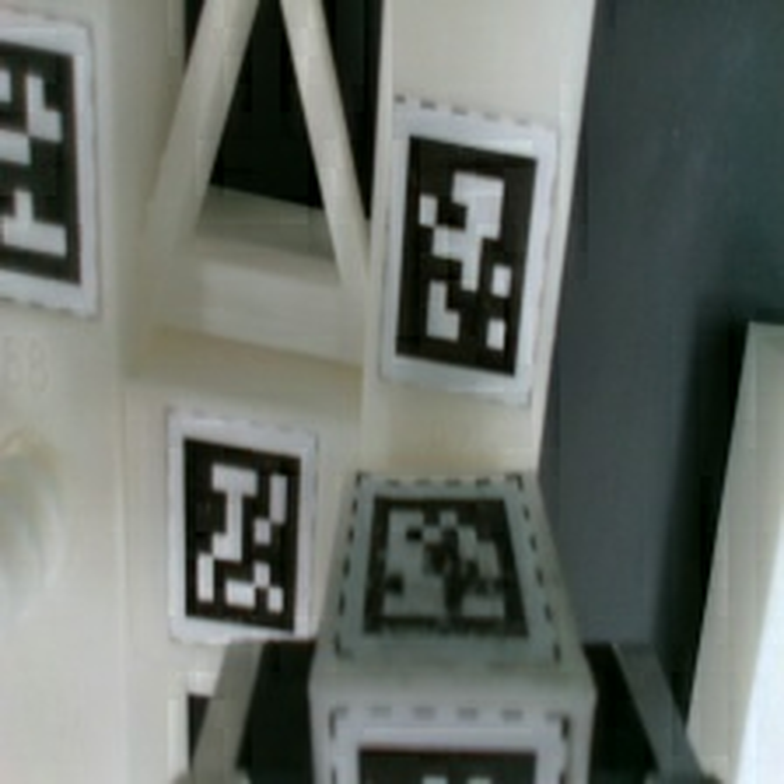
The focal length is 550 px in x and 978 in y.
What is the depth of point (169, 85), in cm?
10.6
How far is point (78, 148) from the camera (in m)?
0.09
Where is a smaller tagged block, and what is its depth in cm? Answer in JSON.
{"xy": [239, 495], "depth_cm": 9.9}
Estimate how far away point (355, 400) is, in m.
0.10
